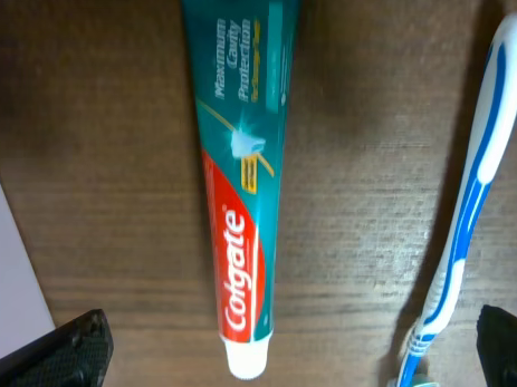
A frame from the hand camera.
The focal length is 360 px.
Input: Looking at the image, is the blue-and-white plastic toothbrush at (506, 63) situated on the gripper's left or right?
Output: right
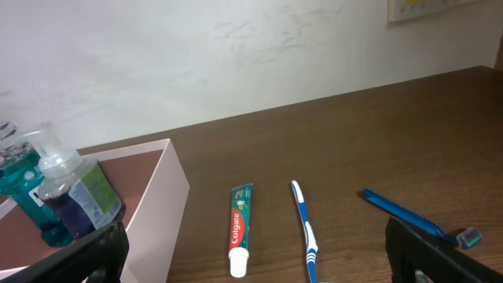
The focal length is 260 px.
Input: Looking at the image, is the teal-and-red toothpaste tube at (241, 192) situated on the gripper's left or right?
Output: left
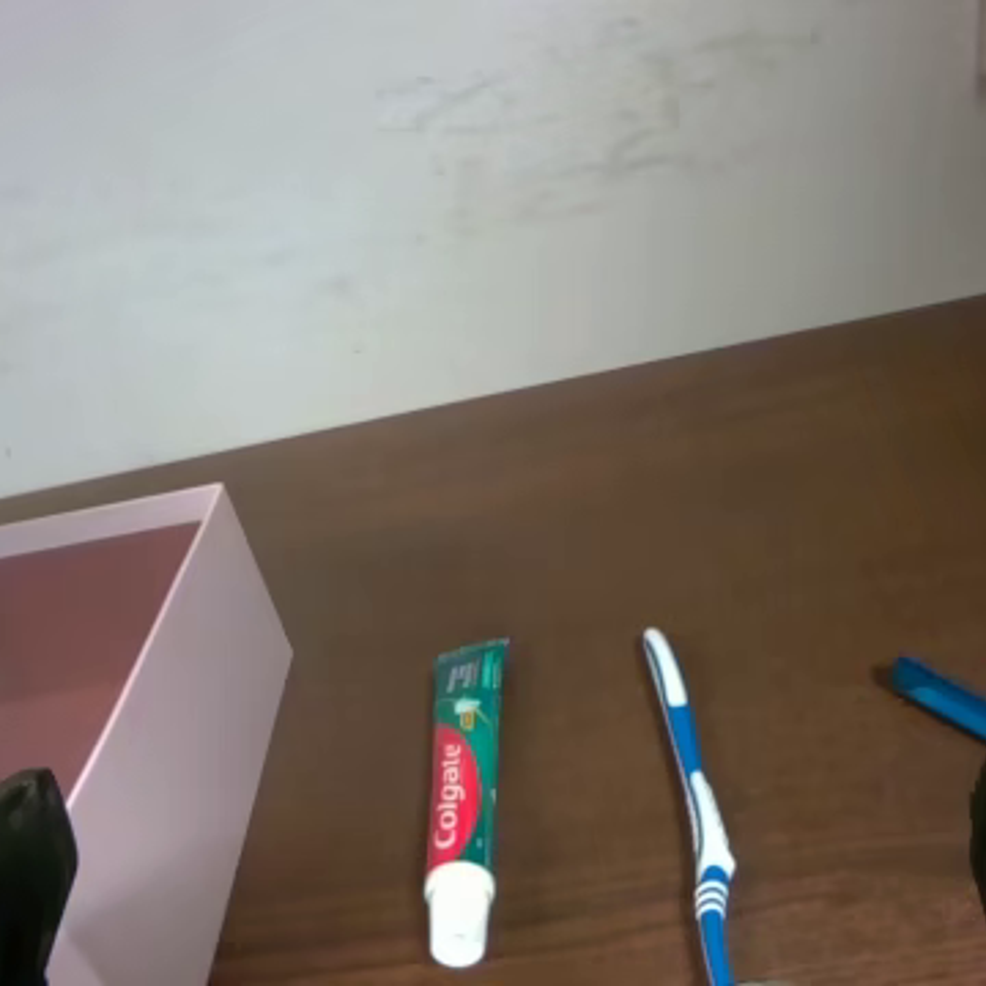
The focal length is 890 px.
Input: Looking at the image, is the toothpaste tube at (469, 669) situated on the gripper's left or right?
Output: left
